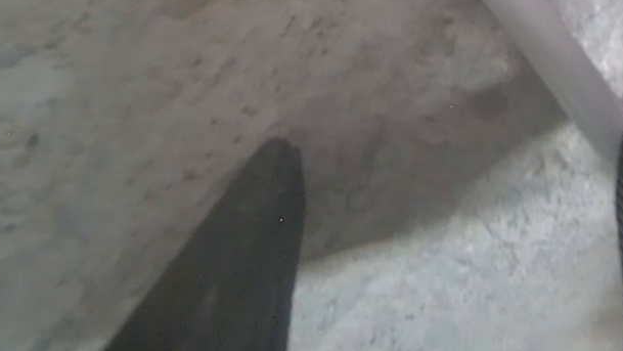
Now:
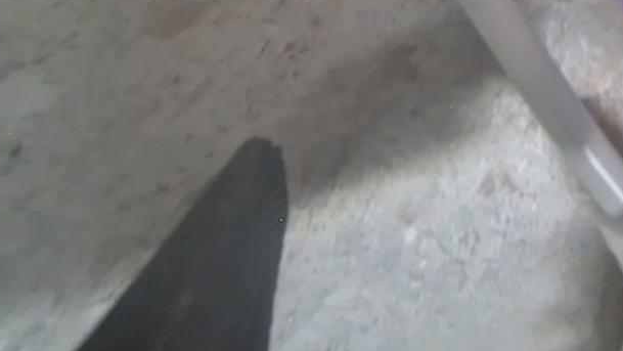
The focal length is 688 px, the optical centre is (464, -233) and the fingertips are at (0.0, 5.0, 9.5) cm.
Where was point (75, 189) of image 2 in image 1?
[97, 178]
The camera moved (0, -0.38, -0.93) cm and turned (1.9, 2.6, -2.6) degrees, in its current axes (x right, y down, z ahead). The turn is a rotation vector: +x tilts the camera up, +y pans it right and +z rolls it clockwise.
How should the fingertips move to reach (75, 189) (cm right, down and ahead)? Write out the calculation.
Match in image 1: (97, 178)
Lens distortion: small
Corrected for the turn = (97, 178) rotated by (-1.9, -2.6, 2.6) degrees = (28, 202)
Shift in x = 28 − 75 = -47 px
Pixels from centre = 28 − 464 = -436 px
Depth = (focal length × move right − pixels from centre × move ahead) ÷ shift = (688 × 0 − (-436) × (-0.93)) ÷ (-47) = (0 − 405.48) ÷ (-47) = -405.48 ÷ (-47) = 8.6 cm
Right of the camera ≈ -4.9 cm
Down from the camera ≈ 4.9 cm
Offset = (right, down, depth) − fingertips = (-4.9, 4.9, 8.6) − (0.0, 5.0, 9.5) = (-4.9, -0.1, -0.9) cm
Is that point where the fingertips would close? maybe
